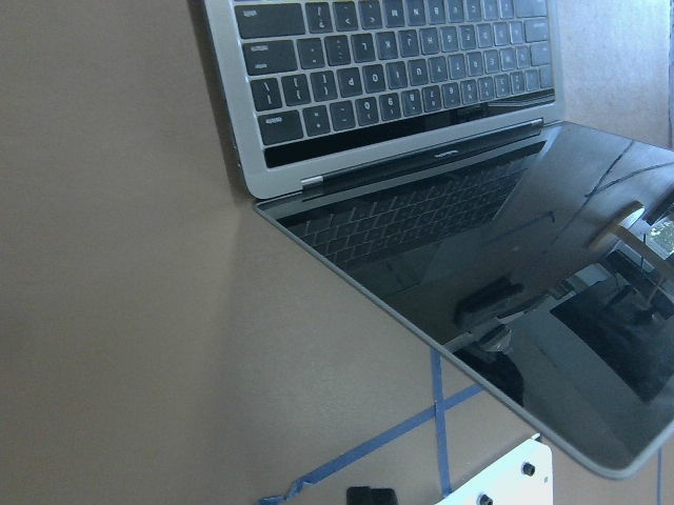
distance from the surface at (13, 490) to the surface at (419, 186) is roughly 0.264 m
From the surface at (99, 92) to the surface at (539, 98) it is 0.330 m.
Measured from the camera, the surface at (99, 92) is 0.227 m away.
